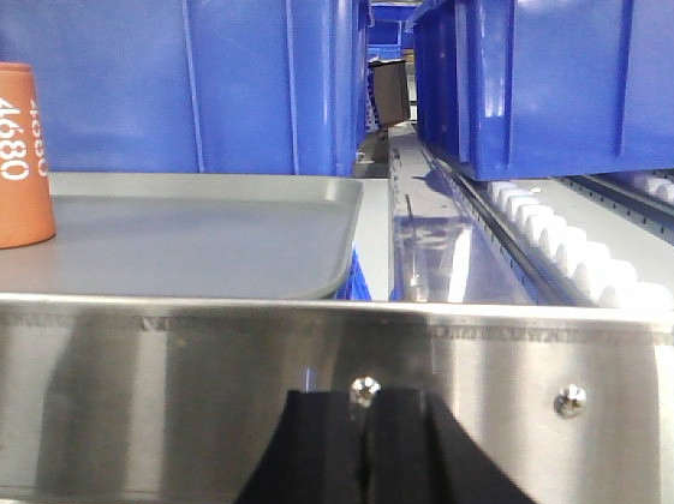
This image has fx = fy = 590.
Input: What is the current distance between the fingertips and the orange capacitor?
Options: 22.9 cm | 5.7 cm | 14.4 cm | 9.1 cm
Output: 22.9 cm
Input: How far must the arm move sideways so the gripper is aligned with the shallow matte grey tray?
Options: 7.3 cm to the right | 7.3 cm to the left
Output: 7.3 cm to the left
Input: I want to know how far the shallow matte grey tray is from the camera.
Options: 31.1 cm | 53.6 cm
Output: 31.1 cm
